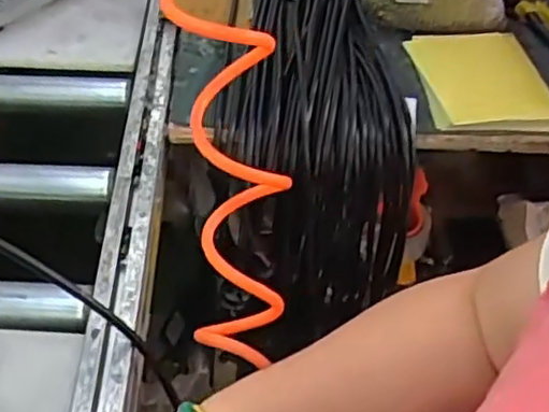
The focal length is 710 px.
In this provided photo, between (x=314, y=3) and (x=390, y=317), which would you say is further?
(x=314, y=3)

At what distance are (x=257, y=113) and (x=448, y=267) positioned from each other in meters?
0.55

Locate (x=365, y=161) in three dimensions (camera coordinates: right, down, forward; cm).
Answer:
(10.6, -5.3, 85.6)

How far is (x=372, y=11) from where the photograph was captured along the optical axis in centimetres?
92.5

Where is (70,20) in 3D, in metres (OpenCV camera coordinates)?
(-0.262, -0.237, 0.879)

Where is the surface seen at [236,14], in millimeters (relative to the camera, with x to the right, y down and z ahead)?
(-54, -273, 997)

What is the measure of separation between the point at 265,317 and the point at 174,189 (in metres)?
0.42

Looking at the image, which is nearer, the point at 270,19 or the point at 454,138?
the point at 454,138

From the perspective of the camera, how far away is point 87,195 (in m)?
0.72

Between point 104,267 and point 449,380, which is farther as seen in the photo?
point 104,267

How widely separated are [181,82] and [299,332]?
0.43m

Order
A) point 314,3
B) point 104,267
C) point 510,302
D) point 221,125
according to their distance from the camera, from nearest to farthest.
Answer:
point 510,302
point 104,267
point 221,125
point 314,3

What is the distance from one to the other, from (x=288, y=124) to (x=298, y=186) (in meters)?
0.11

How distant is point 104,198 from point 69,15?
303 mm

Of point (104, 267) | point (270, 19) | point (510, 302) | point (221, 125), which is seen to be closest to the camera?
point (510, 302)

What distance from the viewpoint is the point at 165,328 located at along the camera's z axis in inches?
46.09

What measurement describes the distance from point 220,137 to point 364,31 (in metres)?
0.24

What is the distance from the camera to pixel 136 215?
668mm

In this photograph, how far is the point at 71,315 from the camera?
2.040ft

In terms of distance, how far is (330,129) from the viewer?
0.82 metres

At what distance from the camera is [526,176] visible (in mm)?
1268

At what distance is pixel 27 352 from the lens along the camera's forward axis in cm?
56.9

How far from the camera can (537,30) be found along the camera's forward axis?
93.2 cm
